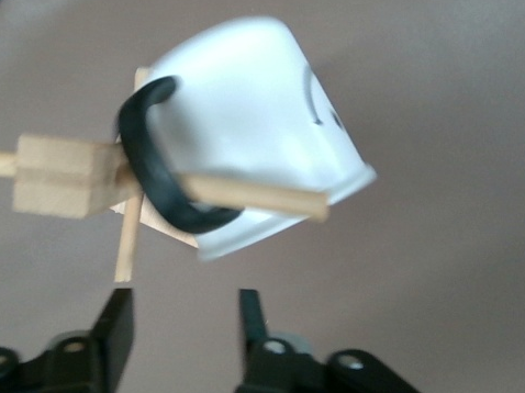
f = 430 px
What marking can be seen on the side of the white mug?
There is a thin, dark curved line with a small dark mark near it.
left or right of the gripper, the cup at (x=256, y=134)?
right
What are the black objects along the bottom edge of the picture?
They are the two jaws of a gripper.
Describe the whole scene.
A white mug with a black handle hangs on a light wooden rack made of pegs and a block, against a plain greyish-brown surface. Two black gripper jaws reach in from the bottom, and the image is somewhat blurry.
